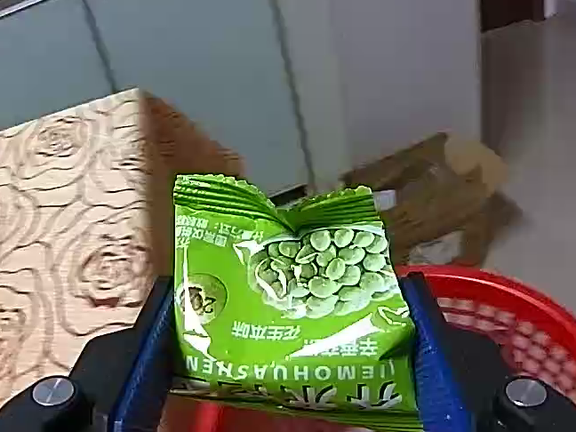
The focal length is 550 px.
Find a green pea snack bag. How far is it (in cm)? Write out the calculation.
Pixel: (296, 292)
Edge pixels: (174, 305), (408, 305)
Size in pixels = 408 - 174 = 234 px
True size: about 4.6 cm
Distance = focal length * true size / size in pixels = 550 * 4.6 / 234 = 10.8 cm
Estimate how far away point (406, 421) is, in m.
0.102
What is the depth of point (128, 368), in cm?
8.2
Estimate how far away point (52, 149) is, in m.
0.494
